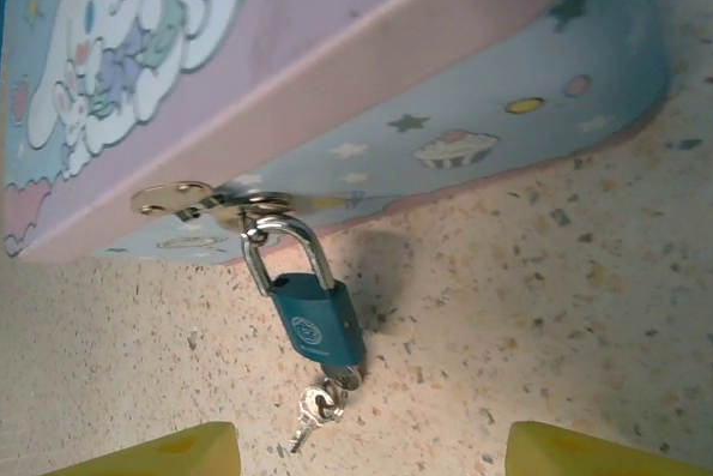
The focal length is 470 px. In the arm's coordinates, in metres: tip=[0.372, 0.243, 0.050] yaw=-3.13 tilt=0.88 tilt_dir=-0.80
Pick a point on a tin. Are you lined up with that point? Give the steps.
Tin: at (339, 86)
Where the gripper would land if lowered vertically: (466, 418)
Gap right in the image ~ 0.020 m (as if seen from straight overhead; perspective puts the point's pixel left of the landing spot)
Gap up in the image ~ 0.056 m
Image right, in the arm's axes = (cos(yaw), sin(yaw)) = (cos(-3.13), sin(-3.13)) = (-1.000, -0.012)
Image up, in the arm's axes = (-sin(yaw), cos(yaw)) = (0.012, -1.000)
Move = gap right * image right + gap up * image up = 0.020 * (-1.000, -0.012) + 0.056 * (0.012, -1.000) = (-0.019, -0.056) m
Target = tip + move = (0.372, 0.243) + (-0.019, -0.056) = (0.353, 0.187) m
Distance to move = sqrt((-0.019)**2 + (-0.056)**2) = 0.059 m
Lined up (within 0.02 m)? 0.059 >= 0.02, so no
